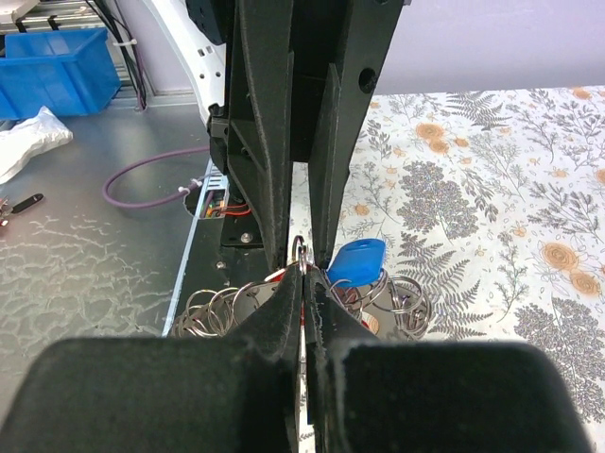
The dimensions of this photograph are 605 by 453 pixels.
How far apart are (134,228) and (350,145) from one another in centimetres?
44.7

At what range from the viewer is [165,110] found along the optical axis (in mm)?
708

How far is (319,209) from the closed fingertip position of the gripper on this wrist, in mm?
29

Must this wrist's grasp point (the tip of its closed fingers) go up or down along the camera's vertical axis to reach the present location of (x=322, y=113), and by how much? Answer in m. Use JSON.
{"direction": "up", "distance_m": 0.071}

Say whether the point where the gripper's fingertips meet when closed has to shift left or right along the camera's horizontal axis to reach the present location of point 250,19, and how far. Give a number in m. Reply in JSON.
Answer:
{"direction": "left", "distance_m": 0.020}

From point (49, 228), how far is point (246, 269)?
30.7cm

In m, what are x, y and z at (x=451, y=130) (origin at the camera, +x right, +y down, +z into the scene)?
(0.243, -0.168, 0.616)

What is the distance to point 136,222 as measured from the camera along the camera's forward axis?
20.65 inches

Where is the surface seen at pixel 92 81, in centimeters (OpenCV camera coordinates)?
(-39.6, -27.7, 67.9)

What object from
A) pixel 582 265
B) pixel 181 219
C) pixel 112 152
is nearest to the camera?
pixel 582 265

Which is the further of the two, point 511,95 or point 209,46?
point 511,95

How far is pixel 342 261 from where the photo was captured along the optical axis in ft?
0.493

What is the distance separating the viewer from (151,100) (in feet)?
2.399

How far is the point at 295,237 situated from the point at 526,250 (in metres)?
0.289

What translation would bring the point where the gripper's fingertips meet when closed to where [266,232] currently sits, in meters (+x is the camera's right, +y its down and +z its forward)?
(-0.016, -0.018, 0.007)

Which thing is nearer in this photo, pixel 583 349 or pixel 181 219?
pixel 583 349

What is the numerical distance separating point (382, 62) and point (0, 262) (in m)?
0.574

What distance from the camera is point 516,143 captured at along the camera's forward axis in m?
0.583

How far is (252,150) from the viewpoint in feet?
0.560

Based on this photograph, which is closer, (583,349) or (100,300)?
(583,349)

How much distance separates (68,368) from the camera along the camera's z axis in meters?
0.033

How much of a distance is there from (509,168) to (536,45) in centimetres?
29.9

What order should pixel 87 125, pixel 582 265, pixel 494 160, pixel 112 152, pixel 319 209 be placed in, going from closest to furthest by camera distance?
1. pixel 319 209
2. pixel 582 265
3. pixel 494 160
4. pixel 112 152
5. pixel 87 125

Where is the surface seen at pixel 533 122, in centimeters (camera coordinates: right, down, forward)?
(38.3, -18.3, 61.6)

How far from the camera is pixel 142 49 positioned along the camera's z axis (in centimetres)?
68.6

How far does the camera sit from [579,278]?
0.426 m

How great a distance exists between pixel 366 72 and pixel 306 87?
33 millimetres
